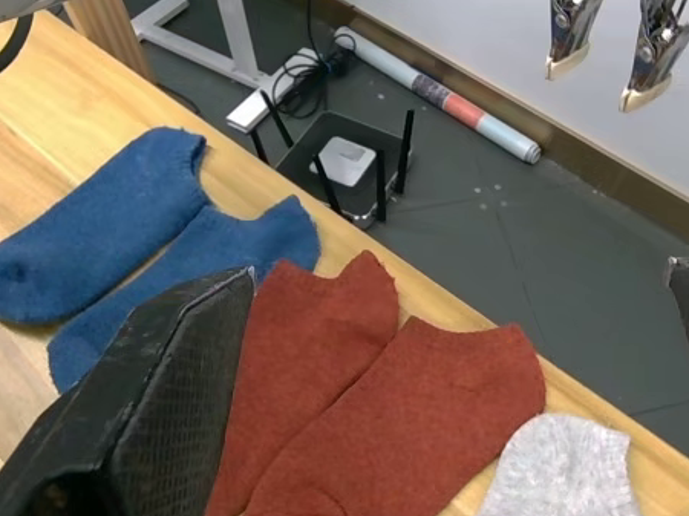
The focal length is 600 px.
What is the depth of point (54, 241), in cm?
39.1
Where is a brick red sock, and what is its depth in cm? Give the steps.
Pixel: (346, 496)
Endpoints: (334, 405), (442, 507)
Size in pixels = √((442 − 334)² + (507 − 405)²) = 149 px
Real size ≈ 7.9 cm
Distance from the camera = focal length × real size ÷ size in pixels = 600 × 7.9 ÷ 149 = 31.8 cm
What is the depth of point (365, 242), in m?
0.411
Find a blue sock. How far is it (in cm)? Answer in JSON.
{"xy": [95, 236], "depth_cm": 39.7}
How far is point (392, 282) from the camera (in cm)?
39.0
